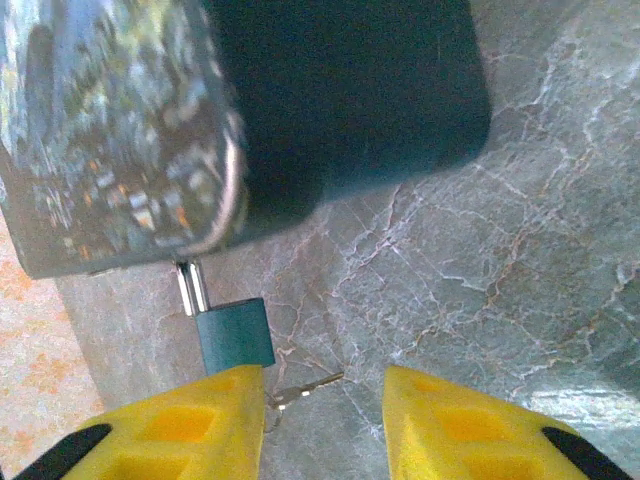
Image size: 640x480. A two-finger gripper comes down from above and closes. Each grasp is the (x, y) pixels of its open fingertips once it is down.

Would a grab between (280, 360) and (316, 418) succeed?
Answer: Yes

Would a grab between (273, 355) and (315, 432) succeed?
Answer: Yes

